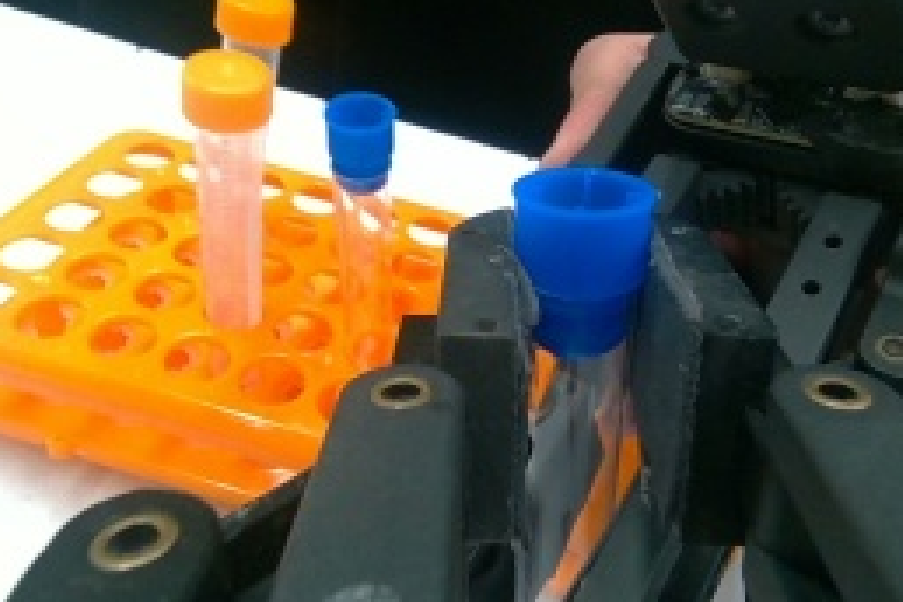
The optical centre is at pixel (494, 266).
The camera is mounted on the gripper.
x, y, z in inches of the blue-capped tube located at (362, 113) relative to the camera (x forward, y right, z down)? (6.9, -1.2, -1.4)
